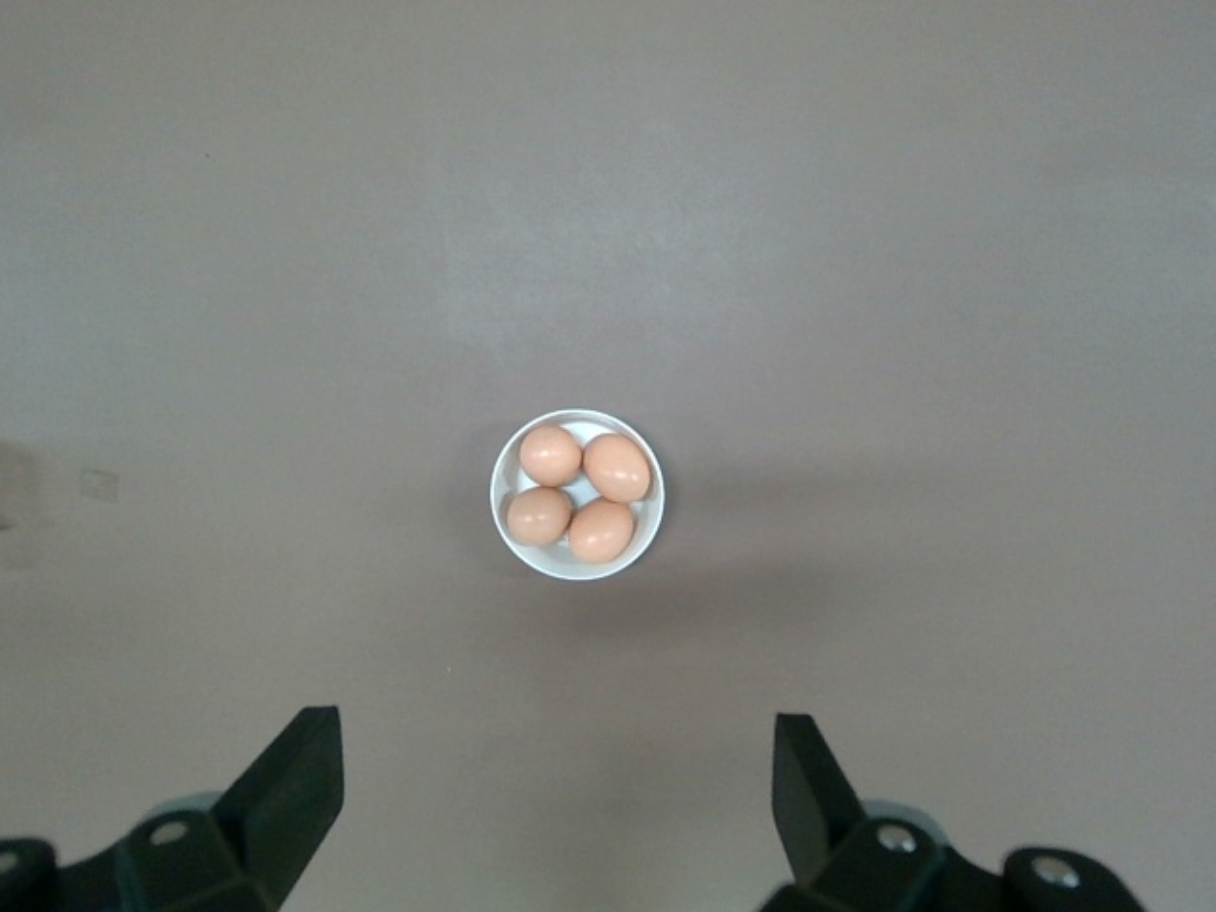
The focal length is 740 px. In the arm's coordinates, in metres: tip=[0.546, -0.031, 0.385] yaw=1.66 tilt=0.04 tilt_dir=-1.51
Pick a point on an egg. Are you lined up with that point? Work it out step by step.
Egg: at (614, 464)
Spot straight below the gripper: (610, 489)
Offset right in the picture ≈ 0.004 m
Offset up in the picture ≈ 0.017 m
Picture right, in the arm's axes = (cos(yaw), sin(yaw)) = (cos(1.66), sin(1.66)) = (-0.089, 0.996)
Picture up, in the arm's axes = (-sin(yaw), cos(yaw)) = (-0.996, -0.089)
Move = offset right × picture right + offset up × picture up = 0.004 × (-0.089, 0.996) + 0.017 × (-0.996, -0.089) = (-0.017, 0.002) m
Goal = tip + move = (0.546, -0.031) + (-0.017, 0.002) = (0.529, -0.029) m
Length of the move = √((-0.017)² + 0.002²) = 0.017 m
Lined up (within 0.02 m)? 0.017 < 0.02, so yes
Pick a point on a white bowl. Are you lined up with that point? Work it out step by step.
White bowl: at (555, 561)
Spot straight below the gripper: (610, 489)
Offset right in the picture ≈ -0.039 m
Offset up in the picture ≈ -0.053 m
Picture right, in the arm's axes = (cos(yaw), sin(yaw)) = (cos(1.66), sin(1.66)) = (-0.089, 0.996)
Picture up, in the arm's axes = (-sin(yaw), cos(yaw)) = (-0.996, -0.089)
Move = offset right × picture right + offset up × picture up = -0.039 × (-0.089, 0.996) + (-0.053) × (-0.996, -0.089) = (0.056, -0.034) m
Goal = tip + move = (0.546, -0.031) + (0.056, -0.034) = (0.602, -0.065) m
Length of the move = √(0.056² + (-0.034)²) = 0.066 m
Lined up (within 0.02 m)? 0.066 ≥ 0.02, so no
